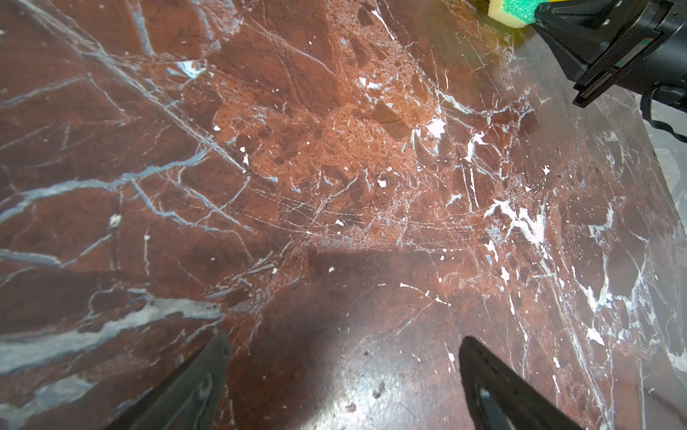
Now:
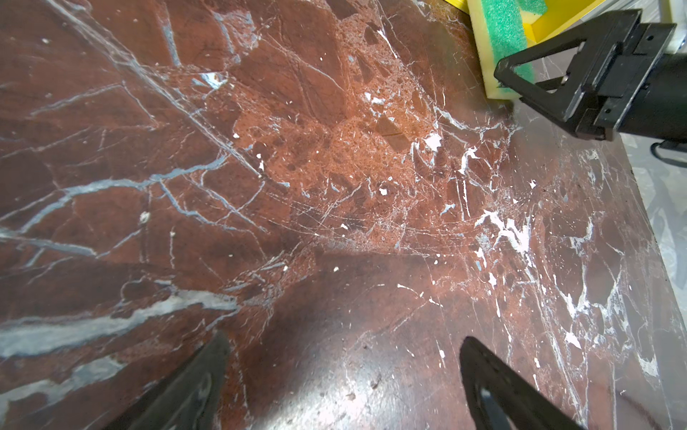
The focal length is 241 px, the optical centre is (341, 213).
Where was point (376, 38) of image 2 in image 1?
[370, 19]
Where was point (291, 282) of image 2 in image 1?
[281, 285]
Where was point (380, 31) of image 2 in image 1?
[375, 11]
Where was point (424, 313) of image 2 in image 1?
[430, 313]
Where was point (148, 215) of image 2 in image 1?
[119, 218]
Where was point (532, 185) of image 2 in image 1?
[546, 171]
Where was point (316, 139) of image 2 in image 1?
[306, 129]
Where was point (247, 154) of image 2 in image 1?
[230, 148]
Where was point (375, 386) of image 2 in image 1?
[377, 395]
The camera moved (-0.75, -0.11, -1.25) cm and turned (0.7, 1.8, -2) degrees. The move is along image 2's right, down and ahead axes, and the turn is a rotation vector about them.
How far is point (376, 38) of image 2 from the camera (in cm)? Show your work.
In image 1: (370, 19)
Lens distortion: small, but non-square pixels can throw off triangulation
Depth ≈ 20.8 cm
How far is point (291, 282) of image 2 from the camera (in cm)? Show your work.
In image 1: (281, 285)
Lens distortion: small
Without the rotation = (281, 285) rotated by (-0.7, -1.8, 2) degrees = (270, 287)
Disparity in x = 270 - 291 = -21 px
Pixels from centre = 270 - 341 = -71 px
Depth = (focal length * move right - pixels from centre * move ahead) / disparity = (241 * (-0.75) - (-71) * (-1.25)) / (-21) = (-180.75 - 88.75) / (-21) = -269.5 / (-21) = 12.8 cm
